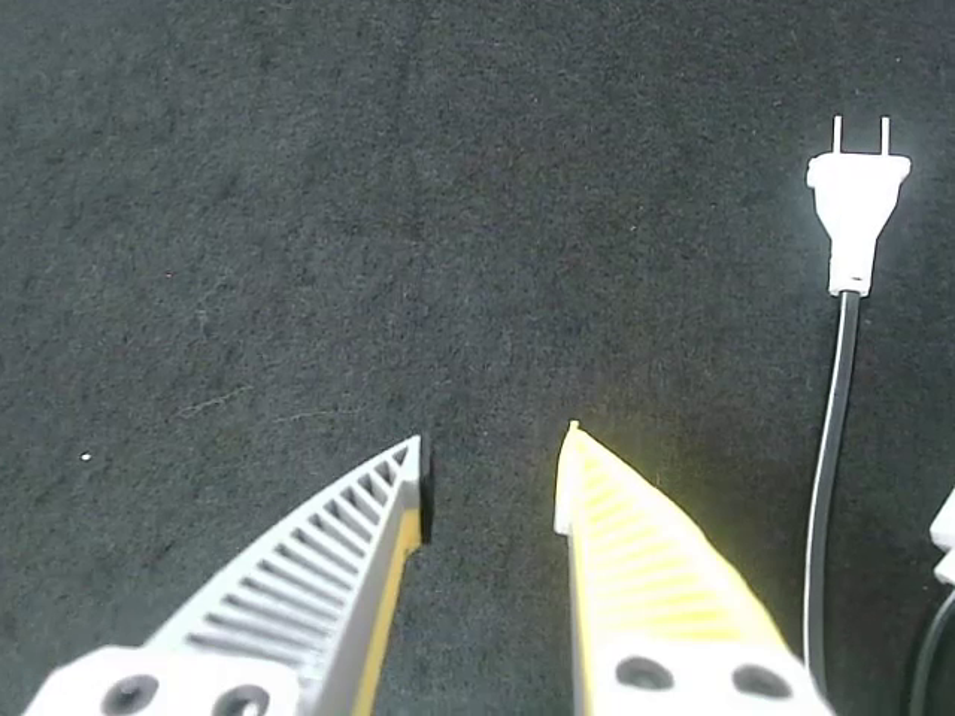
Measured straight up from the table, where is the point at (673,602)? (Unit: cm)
8.7 centimeters
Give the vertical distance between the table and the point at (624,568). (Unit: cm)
8.1 centimeters
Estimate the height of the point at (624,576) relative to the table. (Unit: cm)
8.3 centimeters
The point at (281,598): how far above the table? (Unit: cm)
8.9 centimeters
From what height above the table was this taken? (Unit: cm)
18.1 centimeters
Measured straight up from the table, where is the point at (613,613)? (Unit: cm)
8.8 centimeters
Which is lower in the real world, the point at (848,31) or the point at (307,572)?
The point at (848,31)
